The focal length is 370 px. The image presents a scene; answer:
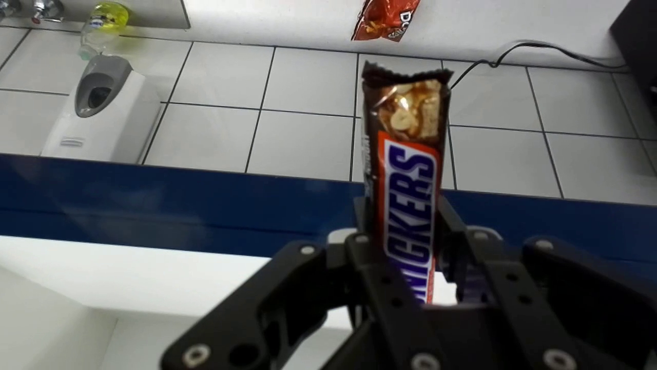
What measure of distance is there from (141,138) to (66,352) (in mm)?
402

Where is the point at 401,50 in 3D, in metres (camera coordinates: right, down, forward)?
(0.165, -0.310, 0.892)

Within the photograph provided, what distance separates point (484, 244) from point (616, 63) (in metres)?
1.025

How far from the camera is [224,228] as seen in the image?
0.956 ft

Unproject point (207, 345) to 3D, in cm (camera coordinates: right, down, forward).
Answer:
(-2.7, 3.6, 8.1)

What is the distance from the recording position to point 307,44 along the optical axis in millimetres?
894

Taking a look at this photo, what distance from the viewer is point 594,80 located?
2.911 ft

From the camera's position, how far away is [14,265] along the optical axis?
0.352 m

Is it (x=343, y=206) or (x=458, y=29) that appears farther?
(x=458, y=29)

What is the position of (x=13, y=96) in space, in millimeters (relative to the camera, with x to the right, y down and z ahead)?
(-683, -181, 803)

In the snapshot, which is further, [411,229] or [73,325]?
[73,325]

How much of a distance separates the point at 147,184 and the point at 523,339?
1.002 ft

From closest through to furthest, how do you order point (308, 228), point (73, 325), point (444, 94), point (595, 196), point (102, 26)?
1. point (444, 94)
2. point (308, 228)
3. point (73, 325)
4. point (595, 196)
5. point (102, 26)

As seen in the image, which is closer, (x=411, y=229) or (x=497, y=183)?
(x=411, y=229)

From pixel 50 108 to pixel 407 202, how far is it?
2.998 feet

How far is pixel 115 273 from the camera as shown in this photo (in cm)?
35.0

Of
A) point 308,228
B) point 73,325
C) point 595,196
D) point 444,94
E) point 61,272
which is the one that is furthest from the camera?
point 595,196

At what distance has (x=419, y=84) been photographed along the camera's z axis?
12.1cm

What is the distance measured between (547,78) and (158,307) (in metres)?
0.927

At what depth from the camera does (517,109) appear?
32.83 inches

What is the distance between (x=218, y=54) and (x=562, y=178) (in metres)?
0.797

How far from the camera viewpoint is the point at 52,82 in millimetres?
824

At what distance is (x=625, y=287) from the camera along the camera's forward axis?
9.7 centimetres
